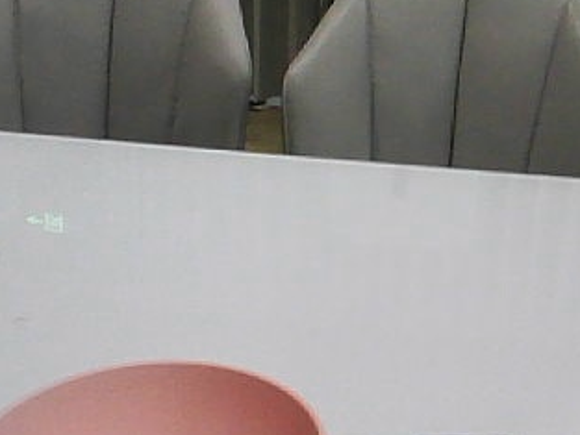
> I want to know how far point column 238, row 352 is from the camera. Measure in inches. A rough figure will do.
21 inches.
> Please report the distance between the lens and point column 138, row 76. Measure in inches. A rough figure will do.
56 inches.
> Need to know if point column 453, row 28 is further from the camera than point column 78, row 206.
Yep.
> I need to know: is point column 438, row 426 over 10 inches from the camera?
Yep.
